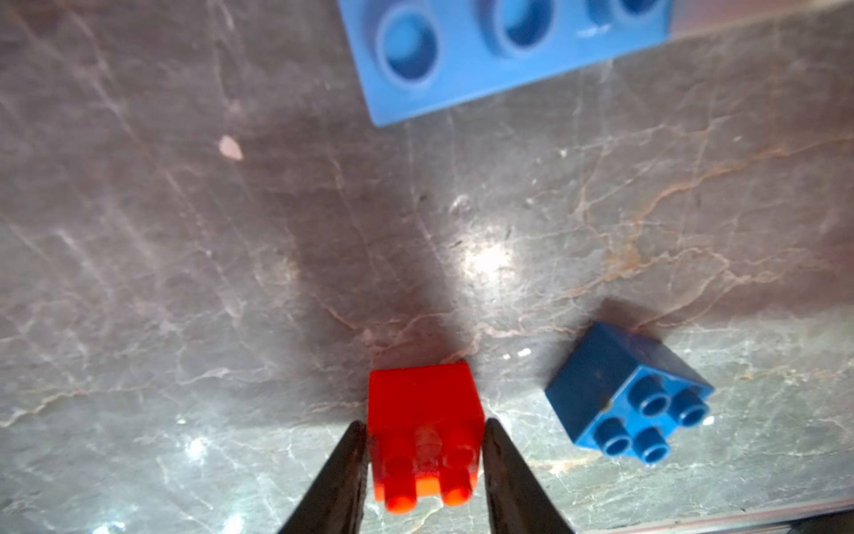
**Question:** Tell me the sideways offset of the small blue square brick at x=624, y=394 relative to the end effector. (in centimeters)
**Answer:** Roughly 5.6 centimeters to the right for the small blue square brick at x=624, y=394.

